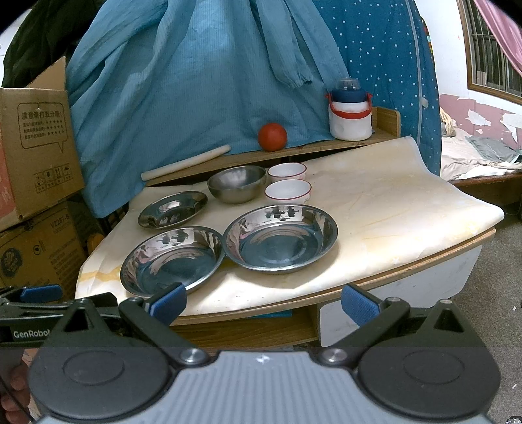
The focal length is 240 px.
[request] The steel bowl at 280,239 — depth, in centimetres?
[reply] 37.1 centimetres
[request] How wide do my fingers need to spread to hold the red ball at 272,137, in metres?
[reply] 0.073 metres
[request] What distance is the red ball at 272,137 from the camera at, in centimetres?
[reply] 55.0 centimetres
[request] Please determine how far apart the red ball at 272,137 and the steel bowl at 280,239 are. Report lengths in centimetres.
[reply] 29.0 centimetres
